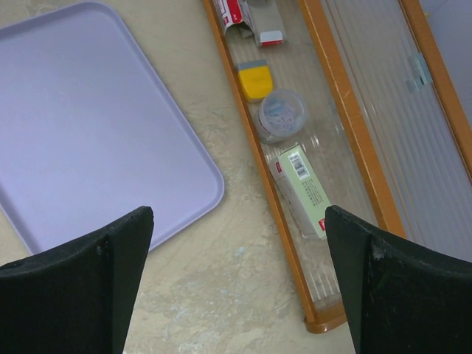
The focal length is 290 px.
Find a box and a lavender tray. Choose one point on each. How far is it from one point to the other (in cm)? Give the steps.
Box: at (297, 182), depth: about 34.4 cm
Lavender tray: at (99, 144), depth: about 34.5 cm
Gap across the image: about 24.1 cm
Depth gap = 34.5 - 34.4 = 0.1 cm
Straight-line distance = sqrt(gap across the image^2 + depth gap^2) = sqrt(24.1^2 + 0.1^2) = 24.1 cm
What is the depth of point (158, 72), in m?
0.382
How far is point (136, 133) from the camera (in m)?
0.359
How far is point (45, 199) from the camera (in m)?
0.319
